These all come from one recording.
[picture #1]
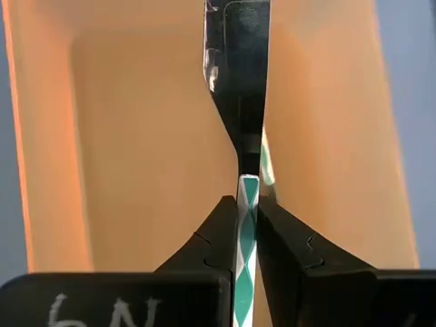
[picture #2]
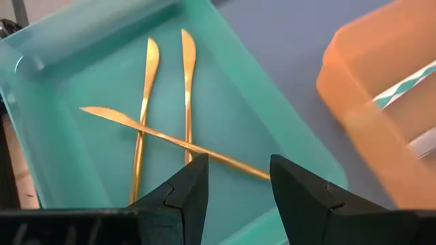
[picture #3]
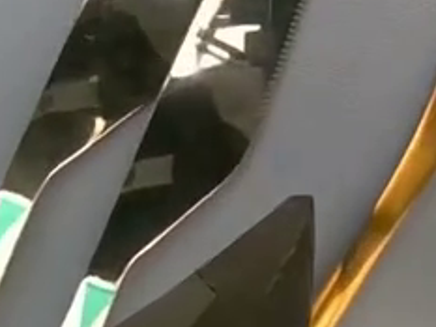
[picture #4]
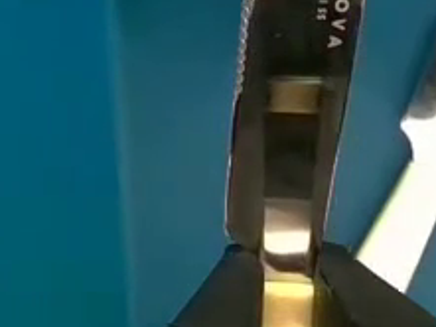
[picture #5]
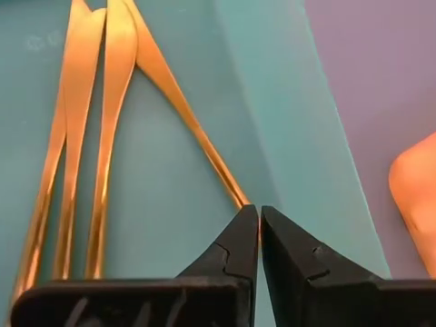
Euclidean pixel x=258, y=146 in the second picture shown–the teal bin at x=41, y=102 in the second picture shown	22.0 cm
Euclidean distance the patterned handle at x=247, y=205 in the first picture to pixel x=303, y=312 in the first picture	4.1 cm
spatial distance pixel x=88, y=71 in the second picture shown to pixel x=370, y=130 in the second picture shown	27.9 cm
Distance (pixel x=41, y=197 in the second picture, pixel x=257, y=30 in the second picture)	25.2 cm
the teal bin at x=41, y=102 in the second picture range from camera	21.8 cm
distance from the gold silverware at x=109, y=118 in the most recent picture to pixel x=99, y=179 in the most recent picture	3.1 cm
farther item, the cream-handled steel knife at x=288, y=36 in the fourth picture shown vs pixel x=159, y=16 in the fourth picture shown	pixel x=159, y=16 in the fourth picture shown
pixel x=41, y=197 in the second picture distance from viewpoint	16.4 cm
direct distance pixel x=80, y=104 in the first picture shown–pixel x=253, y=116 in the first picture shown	14.3 cm
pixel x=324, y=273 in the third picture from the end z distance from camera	12.3 cm
